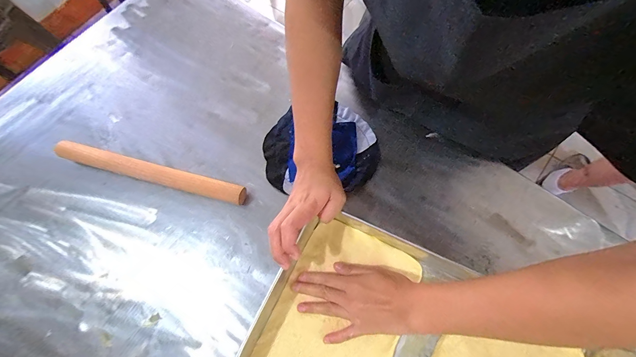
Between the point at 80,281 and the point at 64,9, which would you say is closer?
the point at 80,281

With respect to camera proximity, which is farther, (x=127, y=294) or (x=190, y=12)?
(x=190, y=12)

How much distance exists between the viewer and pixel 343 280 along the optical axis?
363 millimetres

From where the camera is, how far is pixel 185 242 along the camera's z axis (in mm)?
420

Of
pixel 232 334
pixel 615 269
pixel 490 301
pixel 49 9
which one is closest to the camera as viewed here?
pixel 615 269

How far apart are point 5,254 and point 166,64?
0.383m

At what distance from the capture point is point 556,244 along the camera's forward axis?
0.387 metres

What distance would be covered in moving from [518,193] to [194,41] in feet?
1.999

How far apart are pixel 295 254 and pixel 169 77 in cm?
41.4

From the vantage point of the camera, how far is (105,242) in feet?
1.380

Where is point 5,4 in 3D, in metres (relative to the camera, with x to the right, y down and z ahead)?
(-1.436, -0.801, 1.331)

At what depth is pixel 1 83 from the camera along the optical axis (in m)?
1.699

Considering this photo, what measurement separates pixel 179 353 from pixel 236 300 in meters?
0.094

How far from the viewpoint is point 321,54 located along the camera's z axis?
331mm

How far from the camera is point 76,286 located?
0.406 meters

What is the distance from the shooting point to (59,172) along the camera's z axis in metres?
0.467

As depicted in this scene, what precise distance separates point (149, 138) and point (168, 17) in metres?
0.272

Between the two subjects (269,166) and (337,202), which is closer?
(337,202)

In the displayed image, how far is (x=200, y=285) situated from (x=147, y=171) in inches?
7.74

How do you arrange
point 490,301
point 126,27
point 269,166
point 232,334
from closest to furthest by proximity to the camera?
point 490,301 → point 232,334 → point 269,166 → point 126,27

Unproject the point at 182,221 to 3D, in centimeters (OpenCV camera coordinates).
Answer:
(-20.0, 6.4, 42.8)

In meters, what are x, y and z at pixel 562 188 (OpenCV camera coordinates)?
(0.968, 0.039, 1.149)

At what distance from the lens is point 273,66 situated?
0.511 meters
